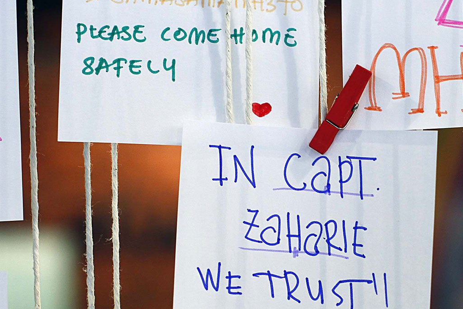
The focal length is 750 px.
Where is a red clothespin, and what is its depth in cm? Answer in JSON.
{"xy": [341, 110], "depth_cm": 25.8}
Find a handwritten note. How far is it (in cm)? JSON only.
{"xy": [304, 259], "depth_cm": 26.1}
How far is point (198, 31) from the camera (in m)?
0.262
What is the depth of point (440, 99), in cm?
26.1
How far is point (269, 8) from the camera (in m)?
0.262
